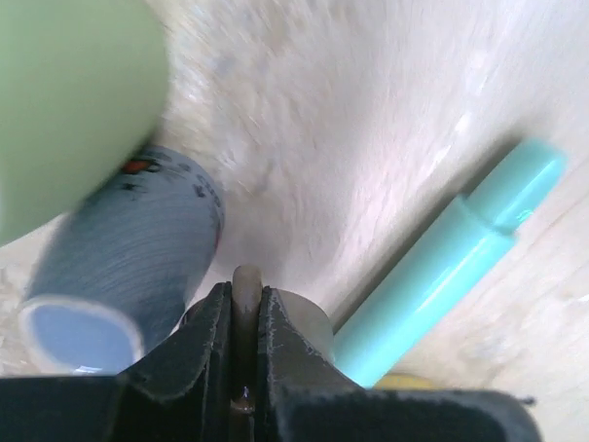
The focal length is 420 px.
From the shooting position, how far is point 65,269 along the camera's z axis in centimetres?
13.2

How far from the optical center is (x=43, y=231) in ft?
0.73

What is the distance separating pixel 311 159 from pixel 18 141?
0.12 metres

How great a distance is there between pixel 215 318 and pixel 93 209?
7.5 centimetres

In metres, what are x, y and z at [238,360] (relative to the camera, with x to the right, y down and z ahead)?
(-0.016, 0.040, 0.118)

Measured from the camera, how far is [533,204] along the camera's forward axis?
177mm

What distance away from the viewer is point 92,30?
124mm

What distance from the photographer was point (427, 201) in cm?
20.5

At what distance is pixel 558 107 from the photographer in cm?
18.0

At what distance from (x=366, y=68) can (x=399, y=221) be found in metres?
0.08

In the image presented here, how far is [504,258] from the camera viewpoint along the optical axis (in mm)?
222

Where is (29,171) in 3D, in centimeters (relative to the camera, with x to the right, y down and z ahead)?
(-6.4, -1.2, 9.7)

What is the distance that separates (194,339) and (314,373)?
3.1 centimetres

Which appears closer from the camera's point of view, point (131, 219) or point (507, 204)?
point (131, 219)

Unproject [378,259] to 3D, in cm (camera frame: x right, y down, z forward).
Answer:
(4.4, 2.0, 22.4)

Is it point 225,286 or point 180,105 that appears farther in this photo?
point 180,105

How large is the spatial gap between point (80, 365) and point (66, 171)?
74 millimetres

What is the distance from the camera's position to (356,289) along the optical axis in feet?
0.78

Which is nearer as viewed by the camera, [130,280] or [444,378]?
[130,280]

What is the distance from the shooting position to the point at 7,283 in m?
0.24

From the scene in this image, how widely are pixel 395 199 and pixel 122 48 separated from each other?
135 millimetres

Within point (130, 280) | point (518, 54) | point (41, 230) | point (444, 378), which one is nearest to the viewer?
point (130, 280)

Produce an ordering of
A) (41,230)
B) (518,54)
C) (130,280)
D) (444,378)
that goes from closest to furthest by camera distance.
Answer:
1. (130,280)
2. (518,54)
3. (41,230)
4. (444,378)
